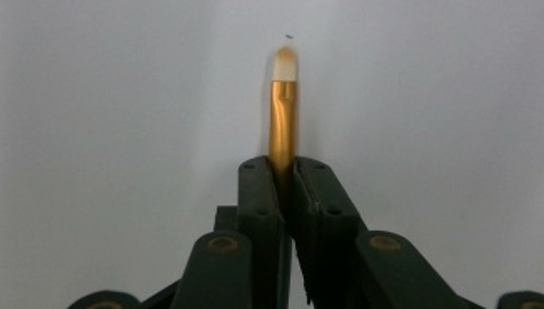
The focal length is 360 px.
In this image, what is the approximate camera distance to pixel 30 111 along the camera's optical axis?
0.104m

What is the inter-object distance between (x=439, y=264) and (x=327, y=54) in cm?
7.4

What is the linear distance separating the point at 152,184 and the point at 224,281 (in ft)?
0.200

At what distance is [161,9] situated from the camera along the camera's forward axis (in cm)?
9.6

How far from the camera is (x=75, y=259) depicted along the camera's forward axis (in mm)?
116

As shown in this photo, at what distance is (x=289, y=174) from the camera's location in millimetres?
92

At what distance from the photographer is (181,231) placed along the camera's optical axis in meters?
0.113

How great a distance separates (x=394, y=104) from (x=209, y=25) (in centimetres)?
5.5

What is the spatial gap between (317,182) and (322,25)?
0.143 ft

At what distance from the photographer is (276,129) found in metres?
0.095

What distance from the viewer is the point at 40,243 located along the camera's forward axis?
4.52 inches

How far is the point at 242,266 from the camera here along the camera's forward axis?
60 mm

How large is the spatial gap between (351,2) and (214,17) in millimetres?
36

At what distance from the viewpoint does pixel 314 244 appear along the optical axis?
73 millimetres

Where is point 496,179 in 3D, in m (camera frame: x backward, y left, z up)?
(-0.108, -0.064, -0.007)

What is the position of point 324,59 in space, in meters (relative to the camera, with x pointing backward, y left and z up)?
(-0.100, -0.014, 0.026)

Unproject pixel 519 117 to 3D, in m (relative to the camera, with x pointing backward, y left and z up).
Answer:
(-0.103, -0.068, 0.010)

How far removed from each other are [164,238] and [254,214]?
0.055 m
